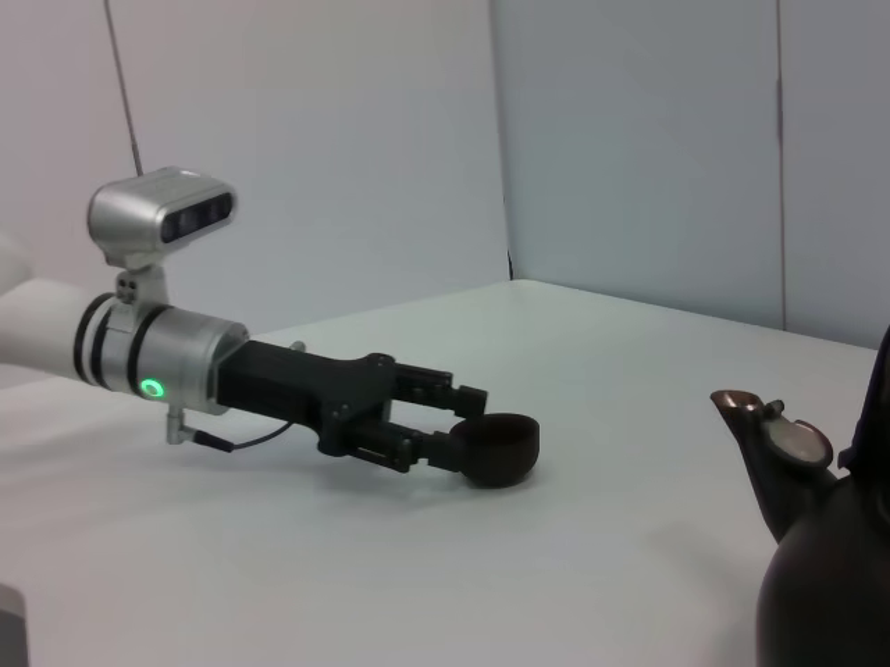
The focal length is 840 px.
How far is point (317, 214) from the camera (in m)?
0.906
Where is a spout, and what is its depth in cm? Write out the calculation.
Pixel: (786, 455)
Endpoints: (746, 467), (821, 434)
Apparent span = sqrt((821 - 746)^2 + (467 - 434)^2) = 82 px
Real span: about 2.7 cm
Distance = focal length * real span / apparent span = 840 * 2.7 / 82 = 27.7 cm
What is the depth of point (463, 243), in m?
0.996
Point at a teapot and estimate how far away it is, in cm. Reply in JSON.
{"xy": [823, 603], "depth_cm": 21.7}
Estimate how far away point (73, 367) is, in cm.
48.1
